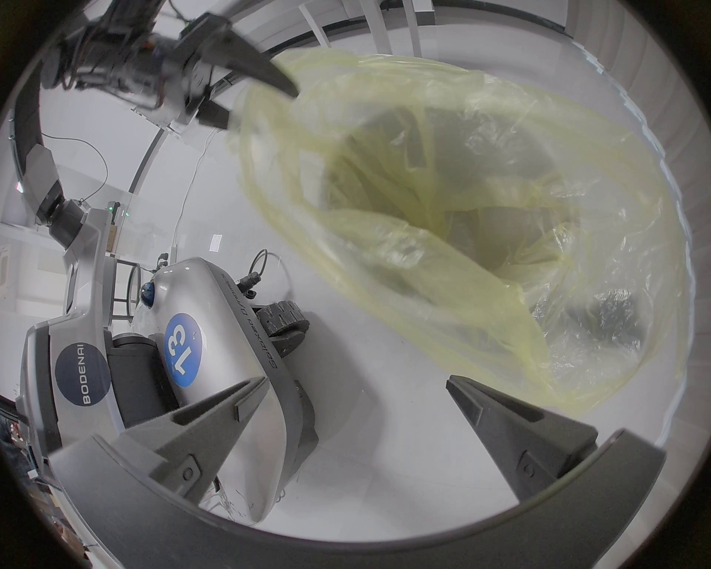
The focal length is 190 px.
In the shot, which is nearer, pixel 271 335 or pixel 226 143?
pixel 271 335

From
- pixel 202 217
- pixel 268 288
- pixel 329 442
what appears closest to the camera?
pixel 329 442

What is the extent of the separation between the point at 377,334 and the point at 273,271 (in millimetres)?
299

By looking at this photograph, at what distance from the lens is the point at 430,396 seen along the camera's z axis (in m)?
0.316

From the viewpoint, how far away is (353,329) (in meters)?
0.381

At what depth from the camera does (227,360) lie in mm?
191

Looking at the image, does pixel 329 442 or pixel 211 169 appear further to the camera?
pixel 211 169

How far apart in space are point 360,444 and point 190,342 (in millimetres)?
381

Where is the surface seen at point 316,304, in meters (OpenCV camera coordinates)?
(-0.084, 0.041, 0.413)

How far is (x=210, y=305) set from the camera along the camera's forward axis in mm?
215

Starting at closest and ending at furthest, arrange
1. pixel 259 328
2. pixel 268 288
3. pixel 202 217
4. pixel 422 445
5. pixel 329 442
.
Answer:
pixel 259 328, pixel 422 445, pixel 329 442, pixel 268 288, pixel 202 217

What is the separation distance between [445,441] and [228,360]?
0.406 metres

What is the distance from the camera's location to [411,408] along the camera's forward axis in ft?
1.063

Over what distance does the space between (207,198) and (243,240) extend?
1.283 ft

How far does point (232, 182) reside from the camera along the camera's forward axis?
0.595 meters

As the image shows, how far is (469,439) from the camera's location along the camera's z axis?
10.90 inches

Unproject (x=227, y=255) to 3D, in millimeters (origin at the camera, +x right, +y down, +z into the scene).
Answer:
(-405, -96, 539)

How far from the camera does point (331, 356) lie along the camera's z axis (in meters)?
0.388

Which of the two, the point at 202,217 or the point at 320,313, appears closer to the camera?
the point at 320,313

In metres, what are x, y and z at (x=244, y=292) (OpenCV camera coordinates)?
(-0.232, 0.013, 0.370)

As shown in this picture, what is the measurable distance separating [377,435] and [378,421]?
3.6cm

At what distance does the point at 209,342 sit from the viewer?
0.195 meters

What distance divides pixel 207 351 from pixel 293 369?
250mm
